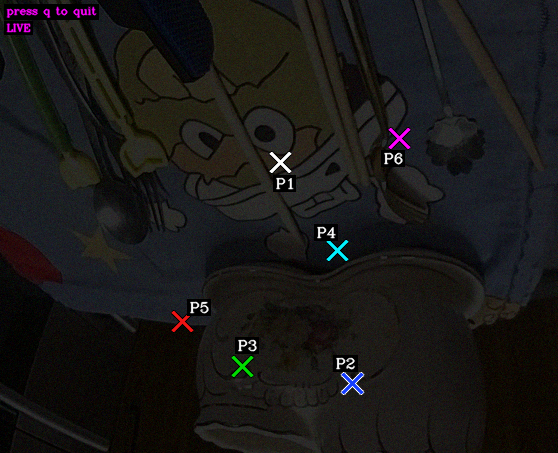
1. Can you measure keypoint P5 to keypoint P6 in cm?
roughly 27.6 cm
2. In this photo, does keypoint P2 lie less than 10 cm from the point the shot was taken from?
no
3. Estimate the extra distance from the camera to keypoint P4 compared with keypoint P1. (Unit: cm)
roughly 5.1 cm
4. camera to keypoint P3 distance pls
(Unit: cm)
roughly 25.0 cm
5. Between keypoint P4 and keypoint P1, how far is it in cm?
roughly 7.8 cm
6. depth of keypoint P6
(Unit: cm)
roughly 21.1 cm
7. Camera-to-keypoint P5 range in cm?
roughly 40.9 cm
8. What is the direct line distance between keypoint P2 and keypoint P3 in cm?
roughly 6.3 cm
